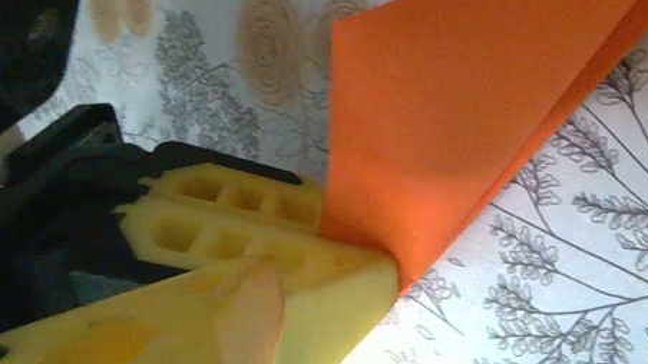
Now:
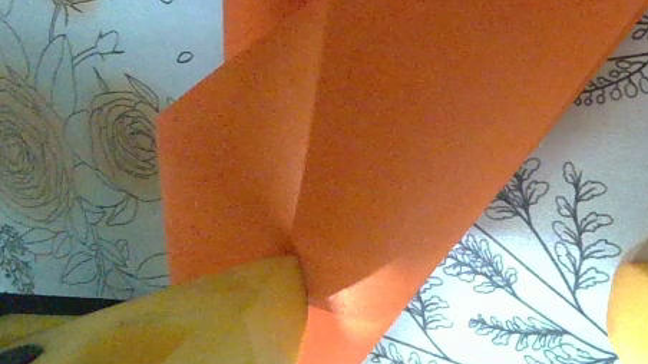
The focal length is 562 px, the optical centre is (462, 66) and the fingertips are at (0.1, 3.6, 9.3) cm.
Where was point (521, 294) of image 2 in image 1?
[619, 174]
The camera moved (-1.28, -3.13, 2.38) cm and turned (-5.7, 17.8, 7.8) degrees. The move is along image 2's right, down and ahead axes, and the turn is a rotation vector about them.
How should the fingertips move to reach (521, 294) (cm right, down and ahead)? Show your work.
Match in image 1: (619, 174)
Lens distortion: small
Corrected for the turn = (619, 174) rotated by (5.7, -17.8, -7.8) degrees = (449, 104)
Disparity in y = 104 − 294 = -190 px
Pixels from centre = 104 − 66 = 38 px
Depth = (focal length × move down − pixels from centre × move ahead) / disparity = (562 × (-3.13) − 38 × 2.38) / (-190) = (-1759.06 − 90.44) / (-190) = -1849.5 / (-190) = 9.7 cm
Right of the camera = (x − centre x) × depth / focal length = (521 − 462) × 9.7 / 562 = 1.0 cm
Down from the camera = (y − centre y) × depth / focal length = (294 − 66) × 9.7 / 562 = 3.9 cm
From the fingertips = (right, down, depth) − fingertips = (1.0, 3.9, 9.7) − (0.1, 3.6, 9.3) = (0.9, 0.3, 0.4) cm
Between the fingers? yes
